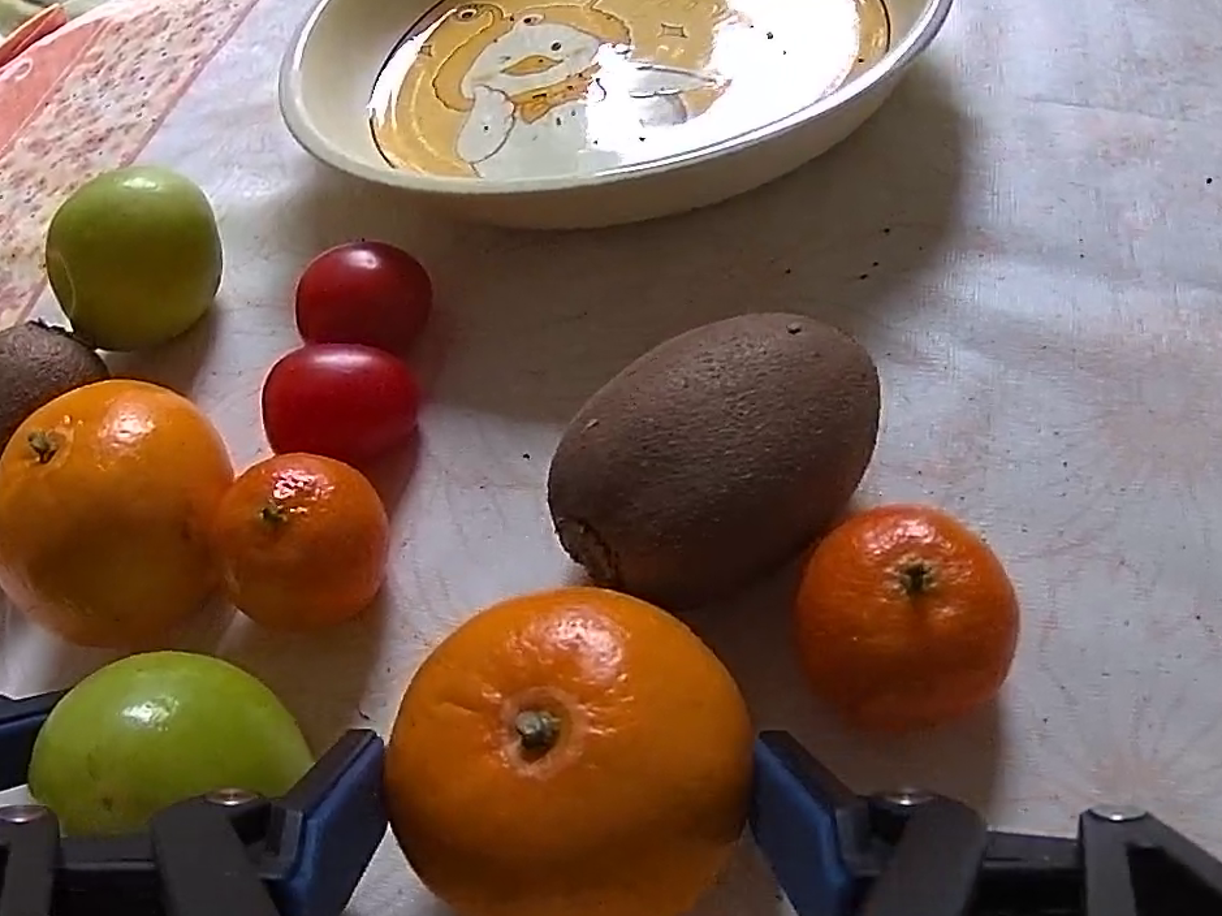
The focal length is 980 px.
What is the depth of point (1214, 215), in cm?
19.8
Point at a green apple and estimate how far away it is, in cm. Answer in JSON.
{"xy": [159, 729], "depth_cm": 15.1}
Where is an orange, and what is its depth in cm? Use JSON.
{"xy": [571, 740], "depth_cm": 12.0}
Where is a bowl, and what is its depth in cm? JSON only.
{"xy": [644, 29], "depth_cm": 27.5}
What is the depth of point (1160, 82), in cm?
22.3
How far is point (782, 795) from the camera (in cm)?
11.6
